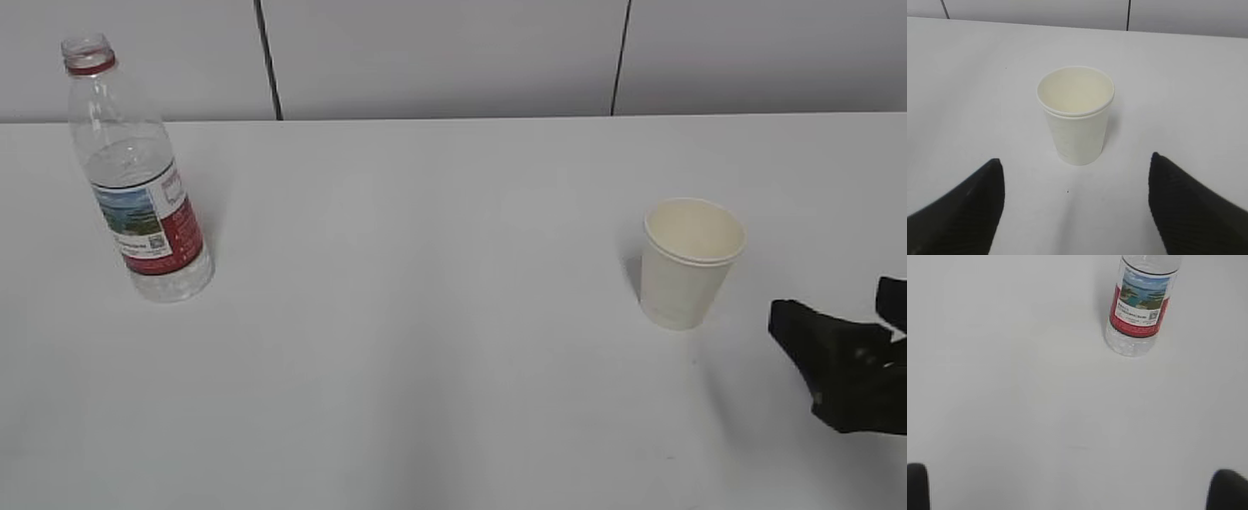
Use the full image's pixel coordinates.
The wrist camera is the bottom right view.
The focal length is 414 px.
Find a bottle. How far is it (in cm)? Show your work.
Pixel: (1142, 289)
Edge pixels: (1120, 262), (1175, 278)
Size in pixels = √((1175 - 1120)² + (278 - 262)²) = 57 px
Physical size ≈ 5.8 cm
Distance from the camera = focal length · physical size / size in pixels = 414 · 5.8 / 57 = 42.1 cm
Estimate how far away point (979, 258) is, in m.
0.639
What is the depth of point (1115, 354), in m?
0.511
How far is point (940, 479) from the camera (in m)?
0.381
